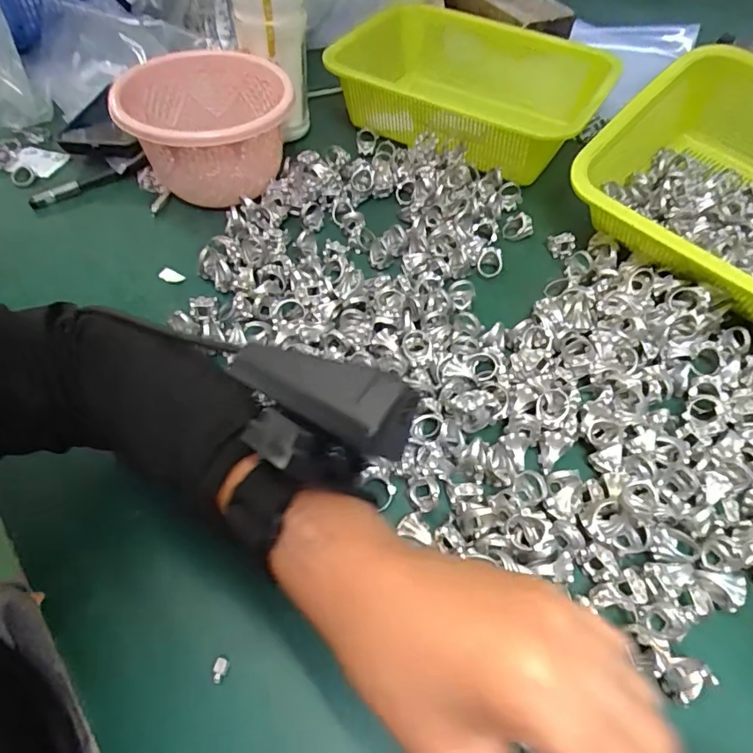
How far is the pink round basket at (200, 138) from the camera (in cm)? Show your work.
Opposite edges: (107, 100), (293, 100)
True size ≈ 16.5 cm
Size in pixels = 293 - 107 = 186 px
Focal length ≈ 510 px
Distance = focal length * true size / size in pixels = 510 * 16.5 / 186 = 45.2 cm
